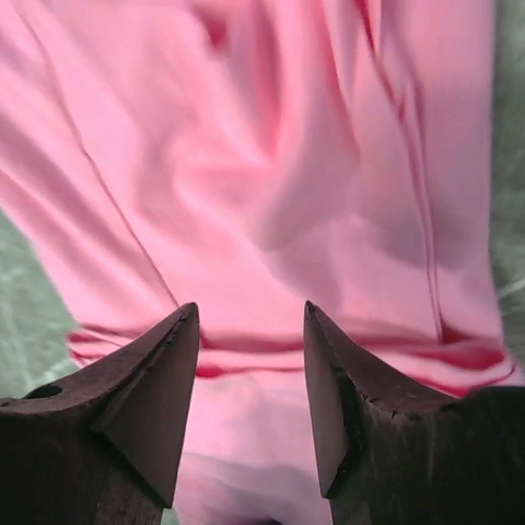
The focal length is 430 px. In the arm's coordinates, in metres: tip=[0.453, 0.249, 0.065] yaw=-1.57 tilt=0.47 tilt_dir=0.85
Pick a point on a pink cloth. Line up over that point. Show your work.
Pink cloth: at (247, 159)
Going straight down, the gripper lands at: (294, 243)
Error right in the picture ≈ -0.021 m
Error up in the picture ≈ 0.036 m
Picture right, in the arm's axes = (cos(yaw), sin(yaw)) = (cos(-1.57), sin(-1.57)) = (0.001, -1.000)
Picture up, in the arm's axes = (-sin(yaw), cos(yaw)) = (1.000, 0.001)
Move = error right × picture right + error up × picture up = -0.021 × (0.001, -1.000) + 0.036 × (1.000, 0.001) = (0.036, 0.021) m
Target = tip + move = (0.453, 0.249) + (0.036, 0.021) = (0.489, 0.270) m
Length of the move = √(0.036² + 0.021²) = 0.042 m
Lined up before moving (within 0.02 m)? 0.042 ≥ 0.02, so no
